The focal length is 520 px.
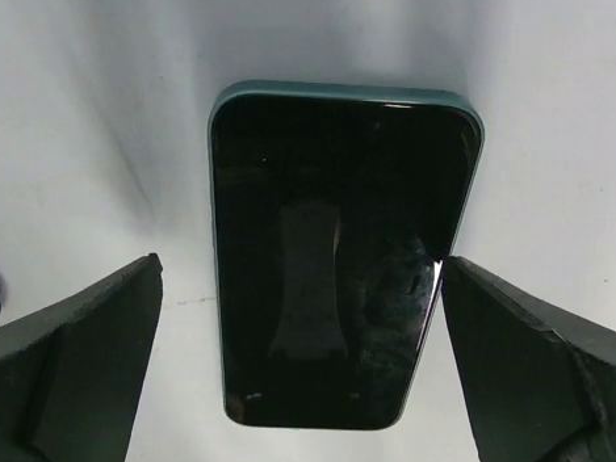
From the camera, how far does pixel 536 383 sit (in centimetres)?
9.0

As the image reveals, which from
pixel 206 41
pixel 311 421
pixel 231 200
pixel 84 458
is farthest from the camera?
pixel 311 421

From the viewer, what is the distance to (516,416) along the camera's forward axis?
0.098 meters

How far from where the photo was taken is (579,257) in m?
0.171

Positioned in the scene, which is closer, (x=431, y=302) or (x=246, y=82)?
(x=246, y=82)

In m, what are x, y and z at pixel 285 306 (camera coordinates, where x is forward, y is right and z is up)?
(0.172, -0.007, -0.025)

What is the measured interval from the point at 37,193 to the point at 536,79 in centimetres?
14.5

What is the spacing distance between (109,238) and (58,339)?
0.078m

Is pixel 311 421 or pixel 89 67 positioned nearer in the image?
pixel 89 67

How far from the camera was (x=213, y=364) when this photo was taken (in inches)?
7.90

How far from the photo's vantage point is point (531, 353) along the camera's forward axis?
0.092 m

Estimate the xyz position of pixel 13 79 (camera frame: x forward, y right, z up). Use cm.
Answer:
(13.0, -7.7, 3.9)

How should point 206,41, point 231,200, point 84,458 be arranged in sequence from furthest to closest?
point 231,200 > point 206,41 > point 84,458

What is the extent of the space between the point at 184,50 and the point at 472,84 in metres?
0.075

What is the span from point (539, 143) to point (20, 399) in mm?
137

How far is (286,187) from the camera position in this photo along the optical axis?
144 millimetres

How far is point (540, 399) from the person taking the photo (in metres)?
0.088

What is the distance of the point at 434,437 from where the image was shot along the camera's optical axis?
0.766ft

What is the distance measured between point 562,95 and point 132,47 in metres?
0.113

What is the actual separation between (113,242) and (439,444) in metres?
0.170

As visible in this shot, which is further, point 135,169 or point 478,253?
point 478,253

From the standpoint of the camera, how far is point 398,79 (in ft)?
0.434

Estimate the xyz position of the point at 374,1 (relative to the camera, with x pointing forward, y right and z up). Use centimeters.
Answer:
(12.1, 1.6, 5.5)
